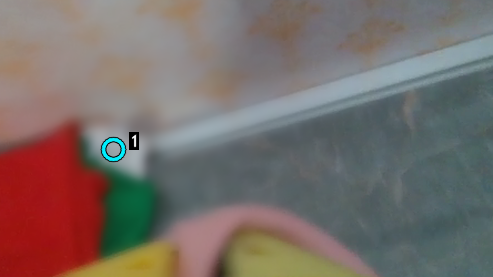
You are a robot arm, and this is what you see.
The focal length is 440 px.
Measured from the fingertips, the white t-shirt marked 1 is 338 mm away.
